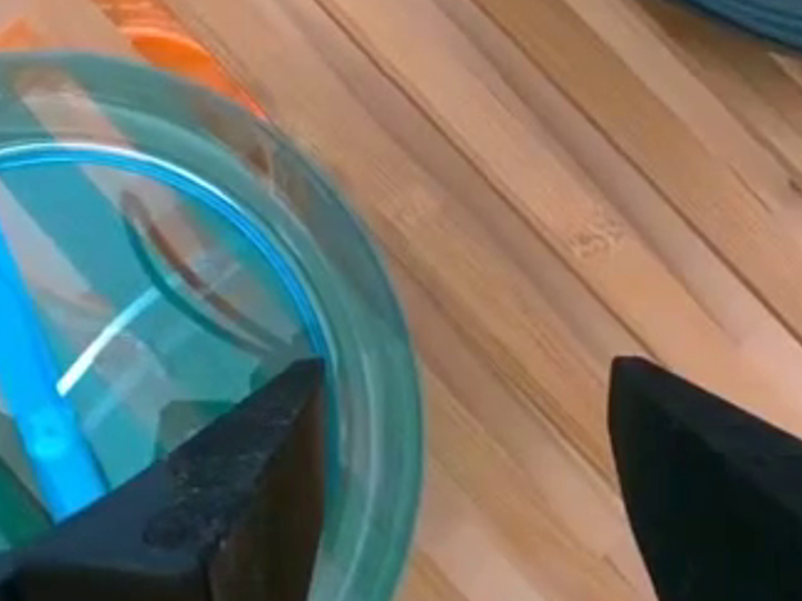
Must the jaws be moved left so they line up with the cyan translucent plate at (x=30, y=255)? yep
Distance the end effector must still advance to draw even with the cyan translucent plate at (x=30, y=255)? The cyan translucent plate at (x=30, y=255) is 0.071 m ahead.
